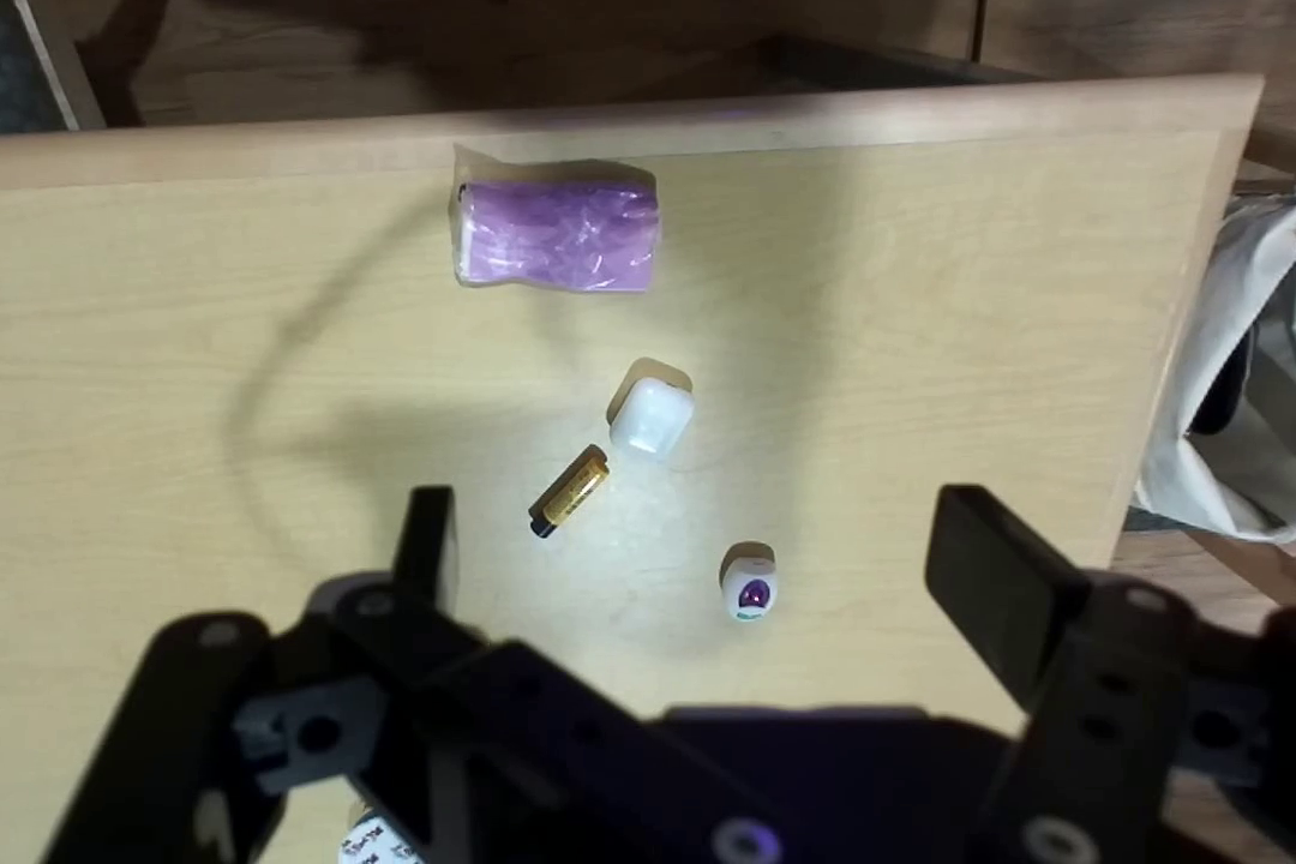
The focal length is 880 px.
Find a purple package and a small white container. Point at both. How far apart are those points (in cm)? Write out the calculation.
Purple package: at (562, 235), depth ≈ 49.4 cm
Small white container: at (653, 418), depth ≈ 56.2 cm
Difference across the image ≈ 11.8 cm
Depth difference = 56.2 - 49.4 = 6.8 cm
Total distance = √(difference across the image² + depth difference²) = √(11.8² + 6.8²) = 13.6 cm
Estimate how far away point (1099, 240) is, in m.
0.530
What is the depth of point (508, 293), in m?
0.541
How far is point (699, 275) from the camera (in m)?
0.538
